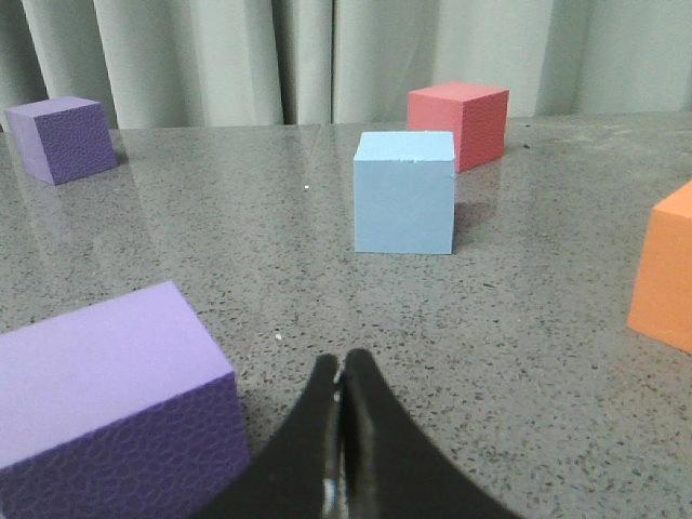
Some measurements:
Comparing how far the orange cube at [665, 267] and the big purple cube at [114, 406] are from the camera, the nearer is the big purple cube.
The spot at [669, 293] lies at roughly 234mm from the camera.
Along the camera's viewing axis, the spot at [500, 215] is 372mm out.
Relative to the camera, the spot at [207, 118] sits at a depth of 636mm.
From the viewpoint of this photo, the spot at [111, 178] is 475mm away.
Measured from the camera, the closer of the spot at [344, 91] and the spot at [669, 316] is the spot at [669, 316].
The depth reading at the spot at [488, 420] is 207mm.
